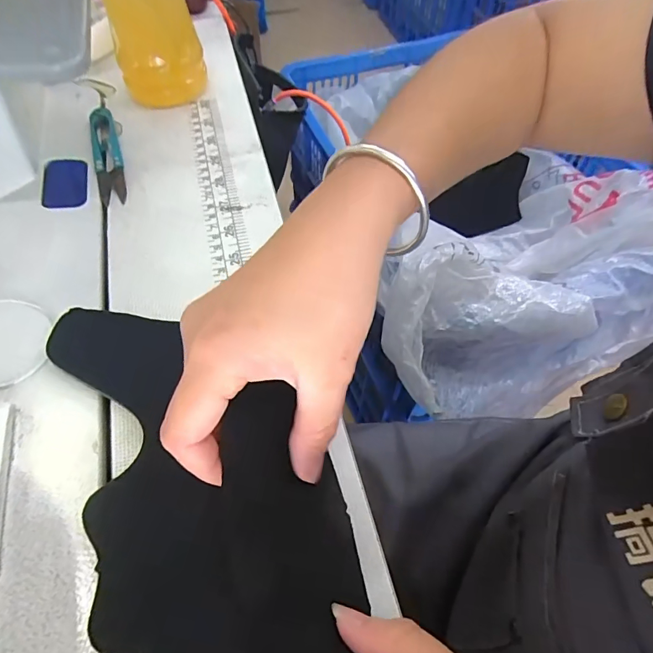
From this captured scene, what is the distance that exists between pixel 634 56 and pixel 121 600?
1.125 feet

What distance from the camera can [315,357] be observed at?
168mm

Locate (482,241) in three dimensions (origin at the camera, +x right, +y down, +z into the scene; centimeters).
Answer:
(26.0, -14.1, 72.7)

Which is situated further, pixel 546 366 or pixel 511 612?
pixel 546 366

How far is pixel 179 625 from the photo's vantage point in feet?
0.545

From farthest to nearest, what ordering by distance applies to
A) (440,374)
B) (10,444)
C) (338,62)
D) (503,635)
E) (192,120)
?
1. (338,62)
2. (440,374)
3. (192,120)
4. (503,635)
5. (10,444)

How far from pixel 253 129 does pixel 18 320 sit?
22.5 cm

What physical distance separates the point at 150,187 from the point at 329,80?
0.585 m

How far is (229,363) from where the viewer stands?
0.155 m

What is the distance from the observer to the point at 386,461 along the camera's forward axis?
37.7 centimetres

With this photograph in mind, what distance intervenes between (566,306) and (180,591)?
17.00 inches

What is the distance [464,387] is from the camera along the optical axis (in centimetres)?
55.2

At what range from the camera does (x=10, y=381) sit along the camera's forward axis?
0.221 m

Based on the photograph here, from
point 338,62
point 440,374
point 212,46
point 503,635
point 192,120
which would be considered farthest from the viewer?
point 338,62

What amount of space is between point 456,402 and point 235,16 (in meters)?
0.514

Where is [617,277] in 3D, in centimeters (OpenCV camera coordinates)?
(32.0, -5.4, 48.0)

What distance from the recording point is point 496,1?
1.452 metres

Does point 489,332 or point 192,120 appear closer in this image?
point 192,120

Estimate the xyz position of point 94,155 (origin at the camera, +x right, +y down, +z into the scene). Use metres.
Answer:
(-0.174, -0.128, 0.327)

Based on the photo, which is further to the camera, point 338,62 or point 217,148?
point 338,62

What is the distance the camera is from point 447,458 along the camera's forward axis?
1.262 feet

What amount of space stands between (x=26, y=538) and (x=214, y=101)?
34.6 cm

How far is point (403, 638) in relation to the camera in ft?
0.487
